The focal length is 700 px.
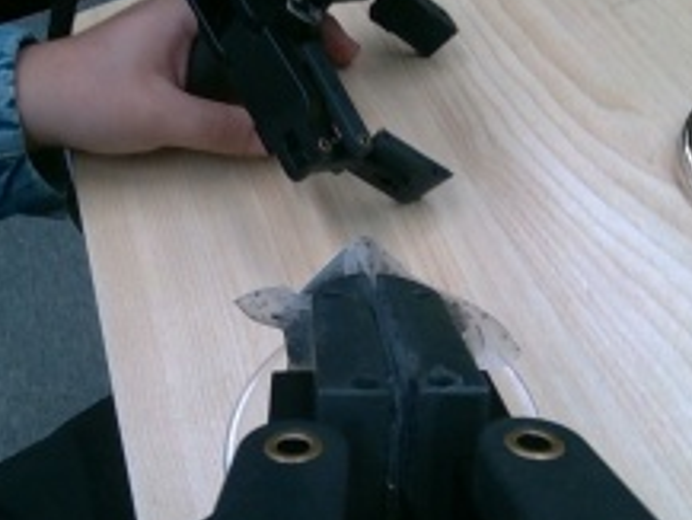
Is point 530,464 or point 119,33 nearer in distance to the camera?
point 530,464

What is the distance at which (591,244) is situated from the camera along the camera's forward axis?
0.29 metres

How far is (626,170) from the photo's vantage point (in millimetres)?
305

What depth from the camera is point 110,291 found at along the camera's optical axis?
0.994 ft

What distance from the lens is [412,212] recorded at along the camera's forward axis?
307 mm

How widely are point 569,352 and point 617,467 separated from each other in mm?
45

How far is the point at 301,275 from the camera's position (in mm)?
295

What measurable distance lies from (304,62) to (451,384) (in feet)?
0.68

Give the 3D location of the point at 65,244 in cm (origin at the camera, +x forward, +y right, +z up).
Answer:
(118.4, -48.9, 2.8)

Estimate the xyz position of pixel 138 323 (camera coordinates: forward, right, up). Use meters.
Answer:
(0.292, -0.089, -0.027)

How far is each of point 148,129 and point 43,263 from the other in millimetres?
964

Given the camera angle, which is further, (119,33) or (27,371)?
(27,371)

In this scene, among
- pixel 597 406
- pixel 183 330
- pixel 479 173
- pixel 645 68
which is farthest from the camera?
pixel 645 68

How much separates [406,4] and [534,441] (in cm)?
29.8

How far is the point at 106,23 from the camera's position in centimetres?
30.7

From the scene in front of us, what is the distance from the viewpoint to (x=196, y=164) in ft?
1.11

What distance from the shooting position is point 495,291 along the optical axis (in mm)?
279

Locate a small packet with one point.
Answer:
[361,256]
